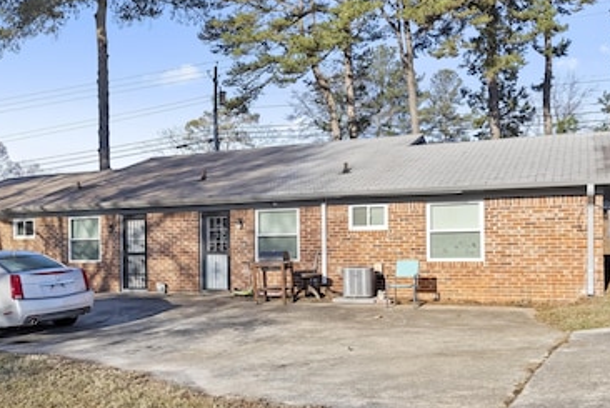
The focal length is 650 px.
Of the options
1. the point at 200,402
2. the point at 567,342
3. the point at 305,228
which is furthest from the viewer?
the point at 305,228

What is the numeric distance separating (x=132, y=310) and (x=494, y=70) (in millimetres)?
18781

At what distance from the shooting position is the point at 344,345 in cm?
853

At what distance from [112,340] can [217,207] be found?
687 cm

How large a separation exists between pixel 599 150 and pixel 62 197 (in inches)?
539

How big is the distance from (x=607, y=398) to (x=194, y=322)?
719 centimetres

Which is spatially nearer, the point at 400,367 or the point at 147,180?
the point at 400,367

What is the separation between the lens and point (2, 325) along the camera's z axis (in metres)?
9.39

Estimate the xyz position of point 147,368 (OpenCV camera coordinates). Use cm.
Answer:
(-178, 187, 711)

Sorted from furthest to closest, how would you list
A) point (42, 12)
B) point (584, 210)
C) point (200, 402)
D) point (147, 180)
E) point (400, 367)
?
point (42, 12) → point (147, 180) → point (584, 210) → point (400, 367) → point (200, 402)

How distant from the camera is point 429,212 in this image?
1381 centimetres

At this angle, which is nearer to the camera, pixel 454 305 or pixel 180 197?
pixel 454 305

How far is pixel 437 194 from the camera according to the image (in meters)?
13.6

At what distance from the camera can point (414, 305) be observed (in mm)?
13021

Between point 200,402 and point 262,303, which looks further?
point 262,303

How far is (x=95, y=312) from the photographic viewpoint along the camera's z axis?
12.6m

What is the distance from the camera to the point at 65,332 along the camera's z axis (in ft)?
33.3

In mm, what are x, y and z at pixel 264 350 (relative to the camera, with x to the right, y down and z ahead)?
(-533, 1908, 8267)

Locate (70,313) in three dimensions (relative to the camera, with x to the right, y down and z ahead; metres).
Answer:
(-3.77, 1.77, 10.12)

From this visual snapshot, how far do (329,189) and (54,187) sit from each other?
33.3ft

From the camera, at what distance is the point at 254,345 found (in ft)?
28.4

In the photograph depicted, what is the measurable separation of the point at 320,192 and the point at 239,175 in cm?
380

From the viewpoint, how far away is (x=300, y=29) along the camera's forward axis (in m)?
27.3
